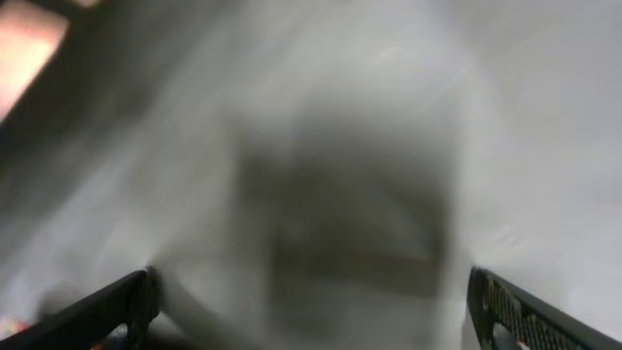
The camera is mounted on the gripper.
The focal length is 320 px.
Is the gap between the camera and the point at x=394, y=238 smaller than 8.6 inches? Yep
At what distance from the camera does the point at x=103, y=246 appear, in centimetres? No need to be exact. About 10 centimetres
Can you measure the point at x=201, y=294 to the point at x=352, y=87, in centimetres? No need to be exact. About 8 centimetres
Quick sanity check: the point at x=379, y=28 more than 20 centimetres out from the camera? Nope
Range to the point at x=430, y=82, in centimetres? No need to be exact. About 9 centimetres
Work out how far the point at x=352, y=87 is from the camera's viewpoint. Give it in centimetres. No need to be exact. About 9 centimetres
